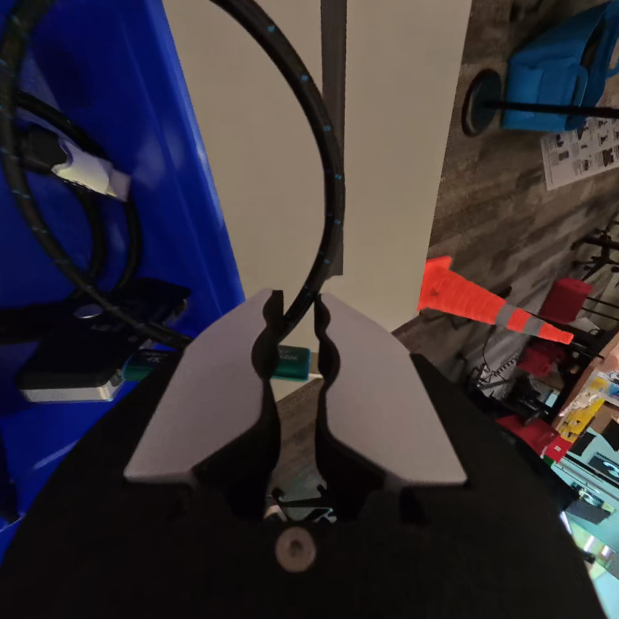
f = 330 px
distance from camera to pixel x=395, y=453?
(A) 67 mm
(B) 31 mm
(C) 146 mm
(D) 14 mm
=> (A) 67 mm
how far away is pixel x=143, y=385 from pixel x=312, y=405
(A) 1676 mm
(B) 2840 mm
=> (A) 1676 mm
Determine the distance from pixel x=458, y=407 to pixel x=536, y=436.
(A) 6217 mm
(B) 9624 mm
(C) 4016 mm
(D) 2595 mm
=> (D) 2595 mm
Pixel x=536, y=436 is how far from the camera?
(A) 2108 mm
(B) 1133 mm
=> (A) 2108 mm
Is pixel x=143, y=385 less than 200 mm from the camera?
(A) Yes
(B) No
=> (A) Yes
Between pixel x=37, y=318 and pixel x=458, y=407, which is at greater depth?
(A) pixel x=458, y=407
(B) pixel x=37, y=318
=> (B) pixel x=37, y=318
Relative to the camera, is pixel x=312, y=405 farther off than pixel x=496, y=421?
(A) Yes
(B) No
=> (B) No
